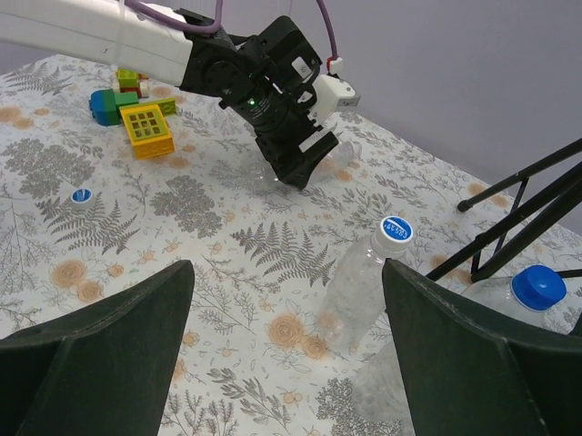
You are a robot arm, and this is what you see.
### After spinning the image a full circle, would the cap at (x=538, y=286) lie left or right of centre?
right

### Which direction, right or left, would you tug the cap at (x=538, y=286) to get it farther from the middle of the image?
right

